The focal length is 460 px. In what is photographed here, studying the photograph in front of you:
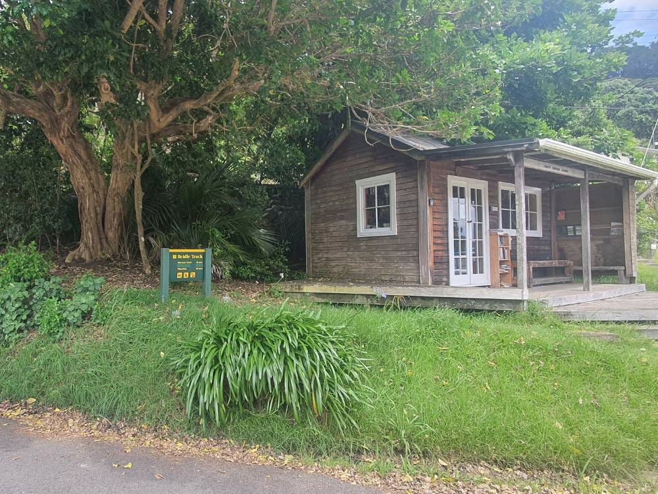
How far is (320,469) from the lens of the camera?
3566 millimetres

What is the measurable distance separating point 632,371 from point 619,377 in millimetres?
192

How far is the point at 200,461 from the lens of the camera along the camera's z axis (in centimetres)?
365

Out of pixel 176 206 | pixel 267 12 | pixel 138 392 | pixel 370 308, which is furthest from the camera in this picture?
pixel 176 206

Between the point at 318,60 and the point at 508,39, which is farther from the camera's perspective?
the point at 508,39

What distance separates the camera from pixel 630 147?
11688 mm

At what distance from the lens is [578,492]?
3262 millimetres

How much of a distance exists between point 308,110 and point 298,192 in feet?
7.99

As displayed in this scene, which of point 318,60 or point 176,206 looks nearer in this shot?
point 318,60

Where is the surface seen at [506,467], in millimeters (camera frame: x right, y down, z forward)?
(1381, 1712, 3531)

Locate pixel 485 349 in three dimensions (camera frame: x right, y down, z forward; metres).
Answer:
(1.69, 1.10, 4.89)

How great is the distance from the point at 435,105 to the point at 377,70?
5.43 feet

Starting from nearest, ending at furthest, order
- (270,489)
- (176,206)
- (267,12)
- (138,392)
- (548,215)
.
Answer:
(270,489) < (138,392) < (267,12) < (176,206) < (548,215)

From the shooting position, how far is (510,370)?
4.54 m

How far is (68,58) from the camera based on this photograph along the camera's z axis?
5758 millimetres

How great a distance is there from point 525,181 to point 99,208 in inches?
351

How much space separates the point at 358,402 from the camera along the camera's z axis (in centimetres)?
405

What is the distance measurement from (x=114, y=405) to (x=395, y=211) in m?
5.66

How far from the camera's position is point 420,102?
26.4 feet

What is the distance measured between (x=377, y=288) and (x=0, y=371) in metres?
5.10

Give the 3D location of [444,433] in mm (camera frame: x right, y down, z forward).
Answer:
(942, 1517, 3715)

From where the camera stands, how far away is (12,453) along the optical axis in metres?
3.73

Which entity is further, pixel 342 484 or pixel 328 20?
pixel 328 20
